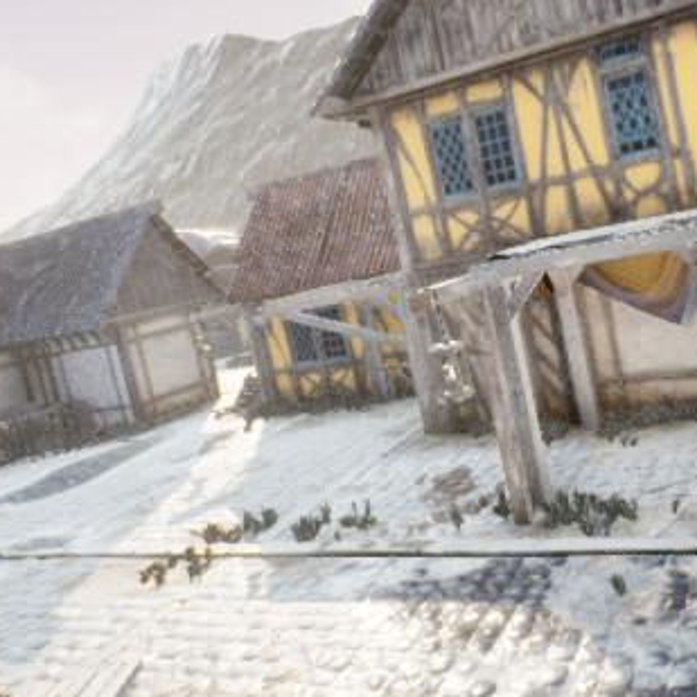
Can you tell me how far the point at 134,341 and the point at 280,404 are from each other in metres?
5.37

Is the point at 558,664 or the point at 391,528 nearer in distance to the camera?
the point at 558,664

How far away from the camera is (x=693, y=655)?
17.4 ft

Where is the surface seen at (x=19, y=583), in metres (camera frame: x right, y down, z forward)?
(-4.37, 3.15, 11.30)

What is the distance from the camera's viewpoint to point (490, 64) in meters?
10.7

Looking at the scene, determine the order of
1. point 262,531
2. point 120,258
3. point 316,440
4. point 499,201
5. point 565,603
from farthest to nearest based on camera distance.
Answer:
point 120,258 → point 316,440 → point 499,201 → point 262,531 → point 565,603

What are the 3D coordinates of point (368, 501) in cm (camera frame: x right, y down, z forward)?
(36, 202, 1005)

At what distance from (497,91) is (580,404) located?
5.17 m

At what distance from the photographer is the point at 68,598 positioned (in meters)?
10.2

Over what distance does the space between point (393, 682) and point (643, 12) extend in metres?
8.89

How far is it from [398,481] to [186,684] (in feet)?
15.3

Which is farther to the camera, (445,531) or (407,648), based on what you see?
(445,531)

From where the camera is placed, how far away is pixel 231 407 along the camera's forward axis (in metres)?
20.5

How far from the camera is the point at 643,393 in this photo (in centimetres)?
1087

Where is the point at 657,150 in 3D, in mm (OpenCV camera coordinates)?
(4593, -2955, 9867)

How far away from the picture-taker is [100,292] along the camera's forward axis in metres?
20.8

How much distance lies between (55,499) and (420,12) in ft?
38.0

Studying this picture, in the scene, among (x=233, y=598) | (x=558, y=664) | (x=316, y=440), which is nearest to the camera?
(x=558, y=664)

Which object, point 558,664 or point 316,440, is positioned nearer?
point 558,664

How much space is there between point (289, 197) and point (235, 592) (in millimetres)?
12594

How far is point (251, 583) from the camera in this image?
9020 millimetres

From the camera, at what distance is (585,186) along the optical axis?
10583 mm

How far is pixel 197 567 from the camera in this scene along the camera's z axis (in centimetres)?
948
